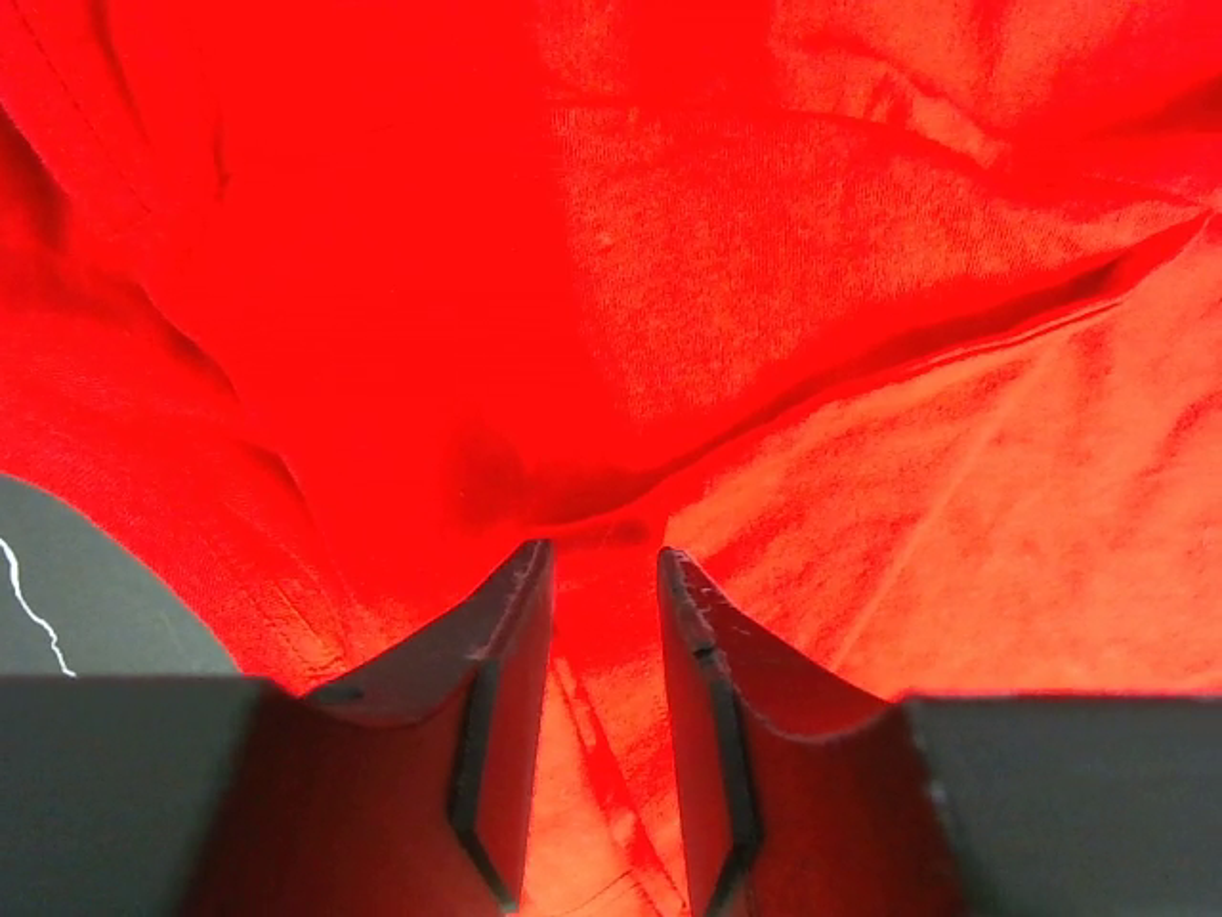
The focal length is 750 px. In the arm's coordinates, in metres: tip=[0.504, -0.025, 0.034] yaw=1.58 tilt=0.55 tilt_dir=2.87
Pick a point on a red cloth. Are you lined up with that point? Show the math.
Red cloth: pixel (825, 297)
Going straight down, the gripper lands at: (596, 538)
Offset right in the picture ≈ 0.045 m
Offset up in the picture ≈ 0.051 m
Picture right, in the arm's axes = (cos(yaw), sin(yaw)) = (cos(1.58), sin(1.58)) = (-0.009, 1.000)
Picture up, in the arm's axes = (-sin(yaw), cos(yaw)) = (-1.000, -0.009)
Move = offset right * picture right + offset up * picture up = 0.045 * (-0.009, 1.000) + 0.051 * (-1.000, -0.009) = (-0.051, 0.045) m
Goal = tip + move = (0.504, -0.025) + (-0.051, 0.045) = (0.453, 0.020) m
Length of the move = sqrt((-0.051)^2 + 0.045^2) = 0.068 m
Lined up (within 0.02 m)? 0.068 >= 0.02, so no
